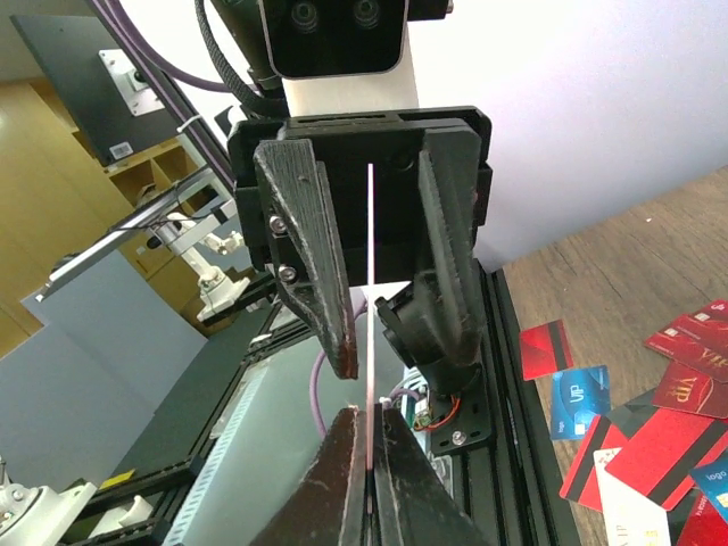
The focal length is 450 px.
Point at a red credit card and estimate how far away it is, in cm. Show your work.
Pixel: (544, 346)
Endpoints: (521, 355), (567, 343)
Apparent size = sqrt((567 - 521)^2 + (355 - 343)^2) = 48 px
Real size: about 5.3 cm
Distance = focal length * real size / apparent size = 450 * 5.3 / 48 = 49.7 cm
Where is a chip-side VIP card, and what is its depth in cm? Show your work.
Pixel: (580, 391)
Endpoints: (552, 402), (609, 402)
Apparent size = 609 - 552 = 57 px
Real size: about 5.1 cm
Distance = focal length * real size / apparent size = 450 * 5.1 / 57 = 40.3 cm
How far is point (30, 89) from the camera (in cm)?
337.3
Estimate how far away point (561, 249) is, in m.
0.662
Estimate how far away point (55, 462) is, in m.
2.766
